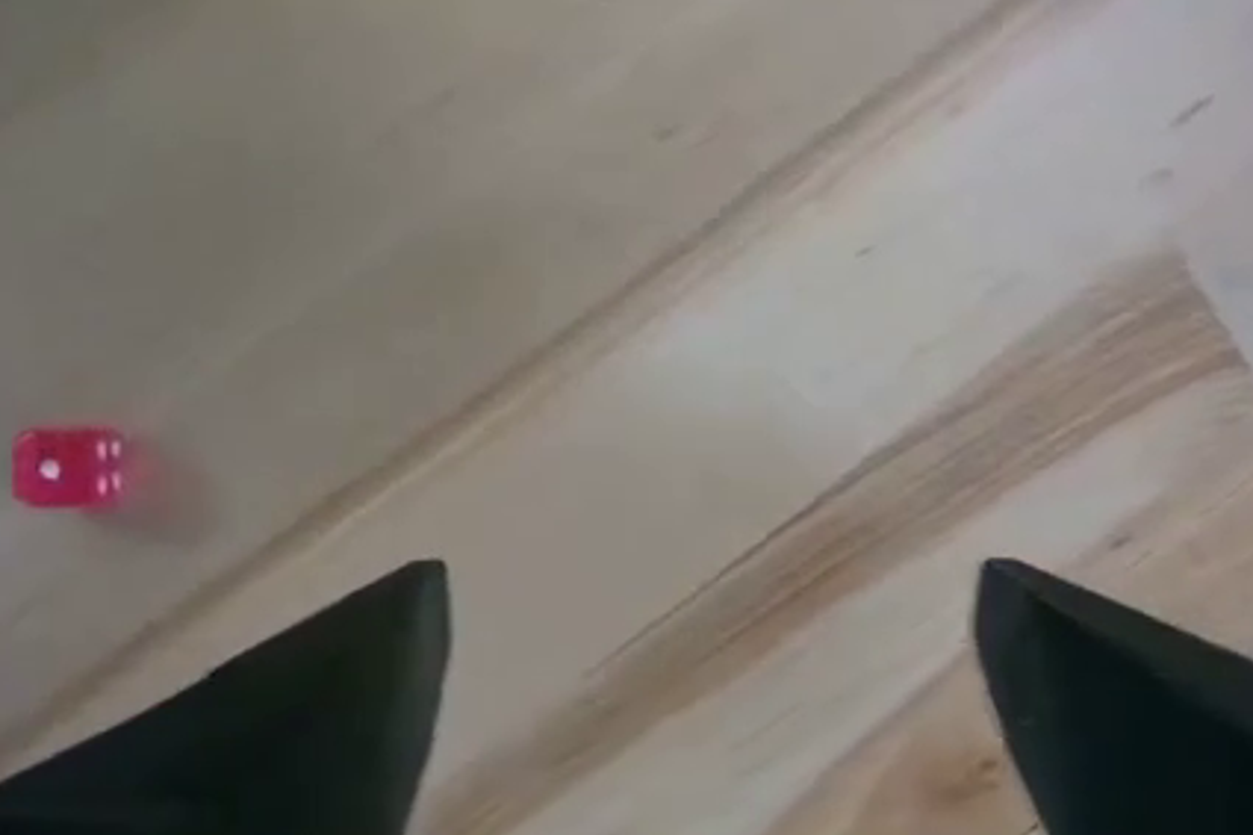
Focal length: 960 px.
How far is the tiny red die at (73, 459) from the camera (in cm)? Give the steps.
True size ≈ 1.4 cm
Edges: (73, 426), (73, 508)
Size in pixels = 508 − 426 = 82 px
Distance = focal length × true size ÷ size in pixels = 960 × 1.4 ÷ 82 = 16.4 cm
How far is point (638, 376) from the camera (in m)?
0.183
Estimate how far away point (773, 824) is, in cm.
19.1
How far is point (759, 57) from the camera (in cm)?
18.2
